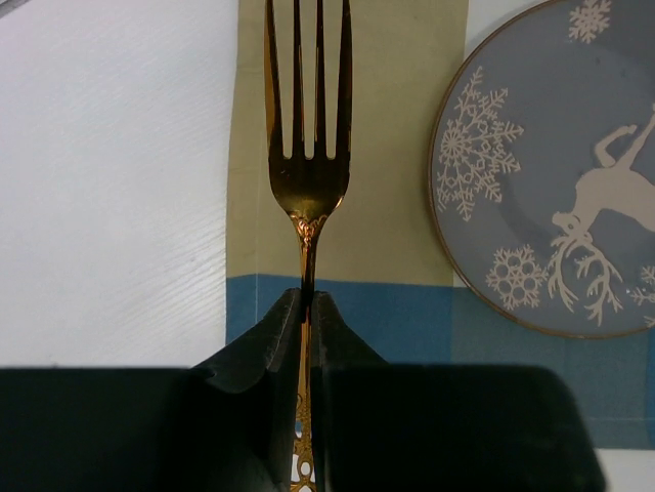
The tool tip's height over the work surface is 12 cm.
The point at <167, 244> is 0 cm above the work surface.
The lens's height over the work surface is 27 cm.
